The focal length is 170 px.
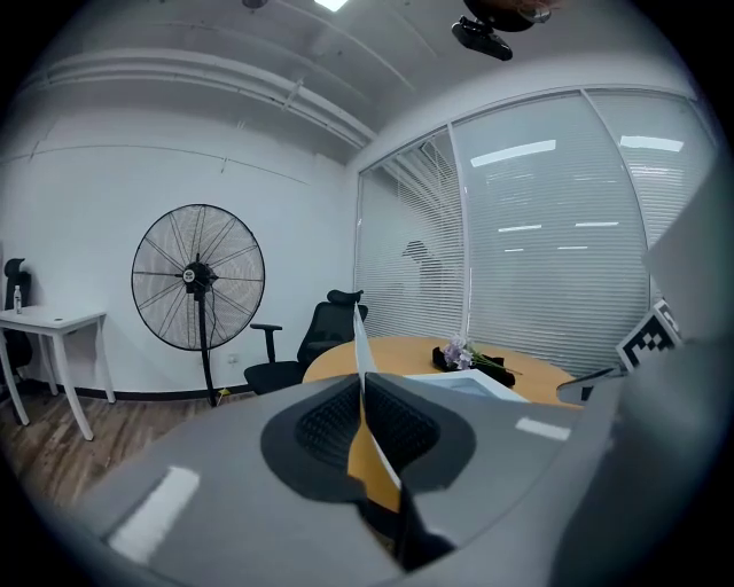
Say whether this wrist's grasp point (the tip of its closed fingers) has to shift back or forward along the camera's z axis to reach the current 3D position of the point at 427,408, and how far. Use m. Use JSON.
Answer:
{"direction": "back", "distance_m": 0.049}

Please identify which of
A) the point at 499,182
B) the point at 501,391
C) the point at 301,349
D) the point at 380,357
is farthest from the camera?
the point at 301,349

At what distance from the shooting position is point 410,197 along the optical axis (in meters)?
1.358

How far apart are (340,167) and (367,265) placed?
141.7 centimetres

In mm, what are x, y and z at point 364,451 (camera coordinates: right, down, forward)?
(3, 279, 236)

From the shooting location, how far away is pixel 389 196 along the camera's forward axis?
1.534 metres

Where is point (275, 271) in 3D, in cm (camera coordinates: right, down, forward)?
(-80.9, -18.4, 151.8)

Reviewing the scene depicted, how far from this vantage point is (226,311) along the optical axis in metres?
0.877

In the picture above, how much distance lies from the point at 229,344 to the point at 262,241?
985mm

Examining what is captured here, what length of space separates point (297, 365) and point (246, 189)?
1.636m

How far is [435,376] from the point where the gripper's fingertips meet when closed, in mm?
406

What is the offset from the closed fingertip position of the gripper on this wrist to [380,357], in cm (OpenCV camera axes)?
(7.0, 23.5, 60.9)

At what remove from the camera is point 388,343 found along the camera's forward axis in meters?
0.930

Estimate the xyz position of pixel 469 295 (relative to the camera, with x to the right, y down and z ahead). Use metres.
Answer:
(0.680, 0.029, 0.992)

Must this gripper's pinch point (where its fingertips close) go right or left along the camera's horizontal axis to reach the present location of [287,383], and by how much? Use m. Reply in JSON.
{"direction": "left", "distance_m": 0.472}

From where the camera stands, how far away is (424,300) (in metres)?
1.235

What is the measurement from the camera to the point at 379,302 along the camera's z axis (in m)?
1.589

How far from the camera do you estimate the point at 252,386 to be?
2.848 ft

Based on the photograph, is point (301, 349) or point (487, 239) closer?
point (487, 239)

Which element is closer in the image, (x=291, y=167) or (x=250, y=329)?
(x=250, y=329)

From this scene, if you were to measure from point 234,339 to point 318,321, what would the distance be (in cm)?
79.5

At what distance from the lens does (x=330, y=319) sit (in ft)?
4.856

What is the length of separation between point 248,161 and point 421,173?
1645 millimetres

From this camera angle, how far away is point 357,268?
1.844 meters

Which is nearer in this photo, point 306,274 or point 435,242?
point 435,242

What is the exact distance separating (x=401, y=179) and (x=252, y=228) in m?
1.444

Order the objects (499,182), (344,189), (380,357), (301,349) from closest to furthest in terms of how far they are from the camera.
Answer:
(380,357) < (499,182) < (301,349) < (344,189)
